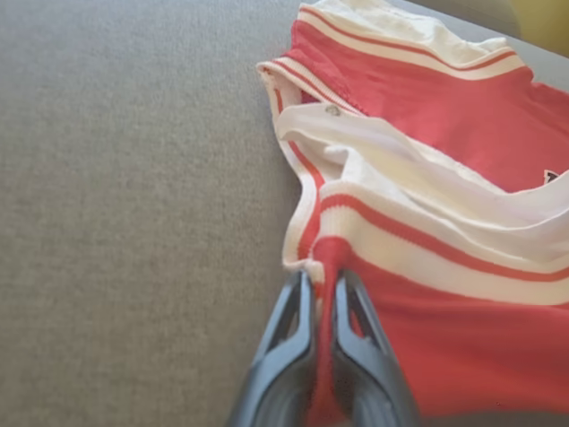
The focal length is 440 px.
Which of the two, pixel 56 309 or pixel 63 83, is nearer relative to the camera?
pixel 56 309

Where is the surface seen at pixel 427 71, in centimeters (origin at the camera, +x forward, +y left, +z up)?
(26.4, -8.7, 8.6)

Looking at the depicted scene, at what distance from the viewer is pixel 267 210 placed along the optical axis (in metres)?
0.169

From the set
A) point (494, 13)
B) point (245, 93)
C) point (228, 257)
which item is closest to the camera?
point (228, 257)

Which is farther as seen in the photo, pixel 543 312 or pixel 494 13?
pixel 494 13

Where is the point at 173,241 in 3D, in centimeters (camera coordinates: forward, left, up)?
(15.0, 3.7, -1.0)

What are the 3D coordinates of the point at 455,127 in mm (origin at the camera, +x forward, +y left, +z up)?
(239, -95, 48)

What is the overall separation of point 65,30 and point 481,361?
0.217 meters

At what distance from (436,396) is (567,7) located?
31.14 inches

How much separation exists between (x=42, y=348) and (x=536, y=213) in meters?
0.171

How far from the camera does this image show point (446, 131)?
0.234 metres

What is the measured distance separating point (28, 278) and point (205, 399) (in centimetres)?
6.2

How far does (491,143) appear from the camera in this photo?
24.3 centimetres

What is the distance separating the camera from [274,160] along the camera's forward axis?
0.187m

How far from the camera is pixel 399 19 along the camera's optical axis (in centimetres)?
28.7

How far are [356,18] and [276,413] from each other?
26.0 cm

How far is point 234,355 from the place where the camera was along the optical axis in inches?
5.25

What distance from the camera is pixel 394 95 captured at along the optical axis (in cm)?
24.2

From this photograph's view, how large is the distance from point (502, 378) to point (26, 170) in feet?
0.555

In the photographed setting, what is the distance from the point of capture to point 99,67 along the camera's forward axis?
0.639 ft

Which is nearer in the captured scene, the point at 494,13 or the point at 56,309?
the point at 56,309

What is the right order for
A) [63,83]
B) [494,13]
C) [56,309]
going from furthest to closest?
[494,13] → [63,83] → [56,309]

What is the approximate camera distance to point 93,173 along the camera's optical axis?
0.518ft
